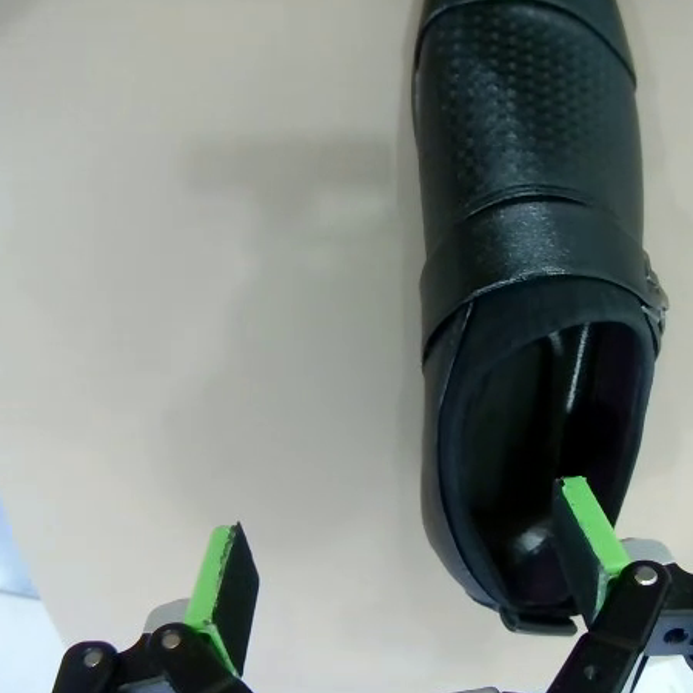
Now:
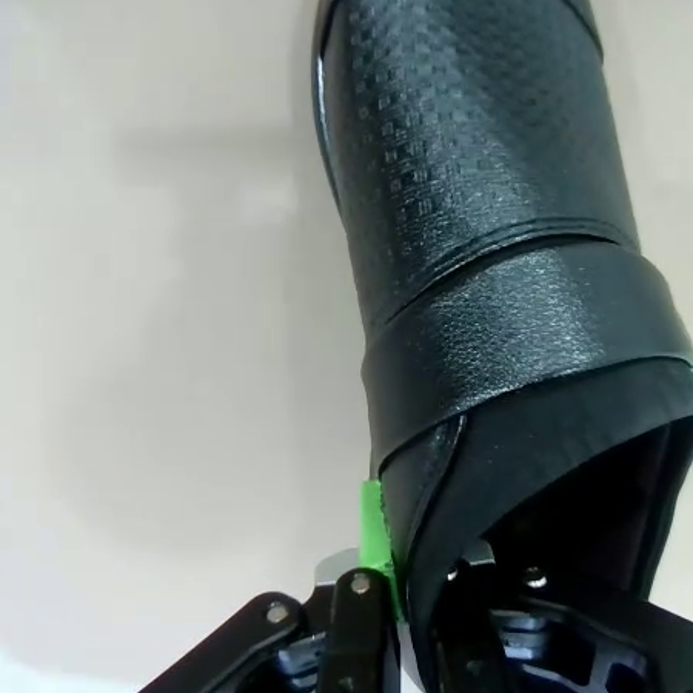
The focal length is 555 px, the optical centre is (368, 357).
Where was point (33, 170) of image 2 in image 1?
[89, 250]
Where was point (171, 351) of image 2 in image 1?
[230, 405]
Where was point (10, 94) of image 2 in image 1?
[59, 182]
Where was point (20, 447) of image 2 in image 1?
[99, 491]
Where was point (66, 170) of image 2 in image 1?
[120, 249]
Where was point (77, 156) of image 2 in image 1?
[128, 236]
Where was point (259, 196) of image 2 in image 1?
[297, 263]
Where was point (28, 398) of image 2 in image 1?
[103, 449]
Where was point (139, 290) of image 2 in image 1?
[196, 352]
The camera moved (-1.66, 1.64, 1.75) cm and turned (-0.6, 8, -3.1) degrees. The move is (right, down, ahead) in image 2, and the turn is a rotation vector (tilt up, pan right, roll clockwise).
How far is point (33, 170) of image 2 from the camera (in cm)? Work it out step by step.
In image 1: (89, 250)
Lens distortion: too large to triangulate
Estimated depth: about 17.6 cm
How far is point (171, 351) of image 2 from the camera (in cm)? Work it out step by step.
In image 1: (230, 405)
Lens distortion: too large to triangulate
Estimated depth: about 21.1 cm
